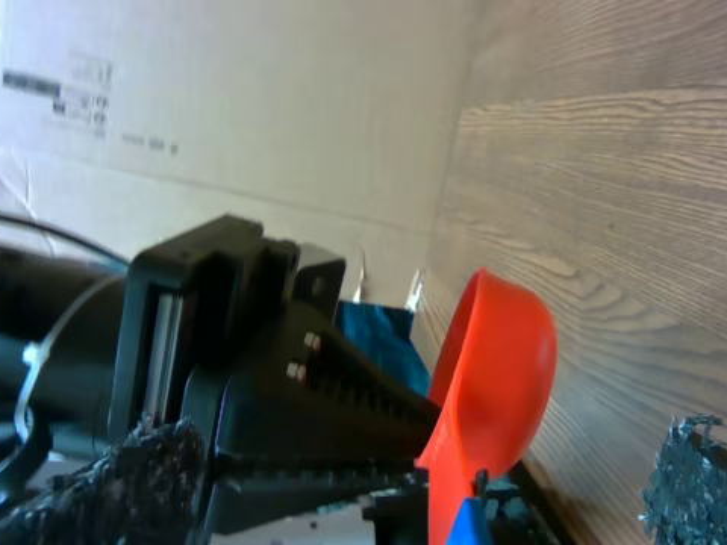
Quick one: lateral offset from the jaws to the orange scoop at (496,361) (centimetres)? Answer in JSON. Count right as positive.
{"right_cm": 1.6}
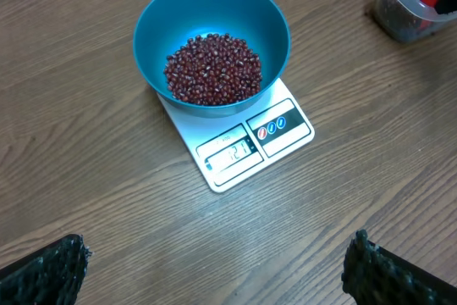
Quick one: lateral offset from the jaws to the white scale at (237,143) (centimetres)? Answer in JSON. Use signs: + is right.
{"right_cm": 2.1}
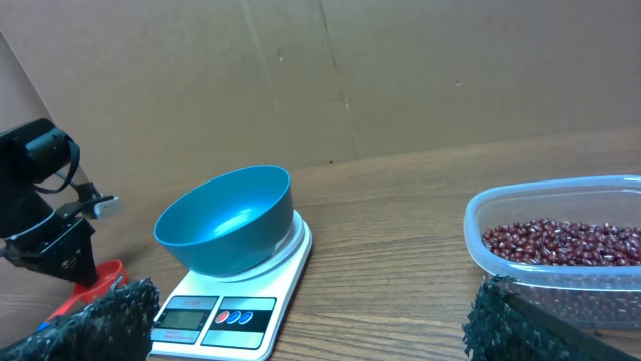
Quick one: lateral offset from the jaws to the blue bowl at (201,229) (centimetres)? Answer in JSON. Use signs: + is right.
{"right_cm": -15.9}
